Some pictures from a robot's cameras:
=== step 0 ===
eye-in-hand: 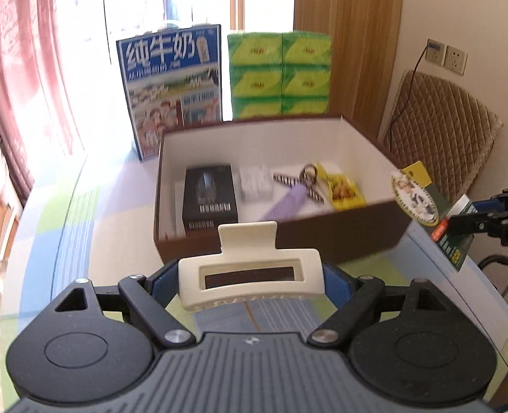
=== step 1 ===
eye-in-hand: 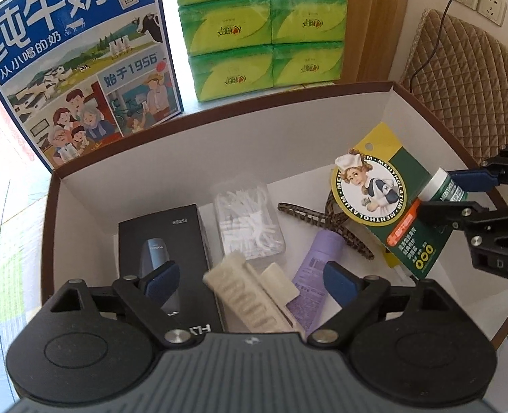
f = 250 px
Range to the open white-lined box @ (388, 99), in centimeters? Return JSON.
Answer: {"result_cm": 23.5}
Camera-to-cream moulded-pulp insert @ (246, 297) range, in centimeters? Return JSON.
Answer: {"result_cm": 17.7}
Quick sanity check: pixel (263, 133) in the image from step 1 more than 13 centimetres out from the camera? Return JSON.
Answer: {"result": true}
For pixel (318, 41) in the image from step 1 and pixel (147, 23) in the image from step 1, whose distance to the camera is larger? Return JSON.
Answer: {"result": "pixel (318, 41) in the image from step 1"}
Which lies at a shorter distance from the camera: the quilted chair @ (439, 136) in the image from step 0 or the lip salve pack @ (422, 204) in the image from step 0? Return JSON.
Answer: {"result": "lip salve pack"}
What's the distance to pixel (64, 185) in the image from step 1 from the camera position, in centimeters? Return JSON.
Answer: {"result_cm": 16.9}
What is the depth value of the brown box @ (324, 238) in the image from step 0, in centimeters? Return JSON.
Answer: {"result_cm": 28.3}
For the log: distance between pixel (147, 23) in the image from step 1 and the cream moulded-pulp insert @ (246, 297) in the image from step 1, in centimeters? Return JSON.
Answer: {"result_cm": 32.4}
